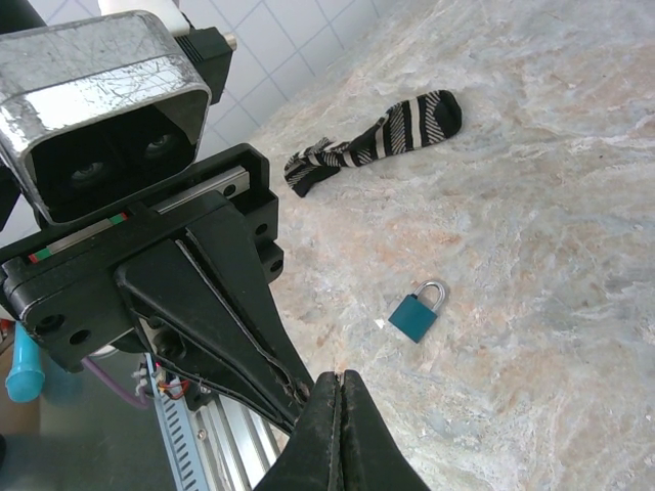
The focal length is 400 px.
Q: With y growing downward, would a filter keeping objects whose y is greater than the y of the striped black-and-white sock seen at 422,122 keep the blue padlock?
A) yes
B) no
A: A
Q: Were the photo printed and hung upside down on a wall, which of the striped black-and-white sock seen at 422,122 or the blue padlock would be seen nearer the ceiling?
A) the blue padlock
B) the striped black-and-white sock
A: A
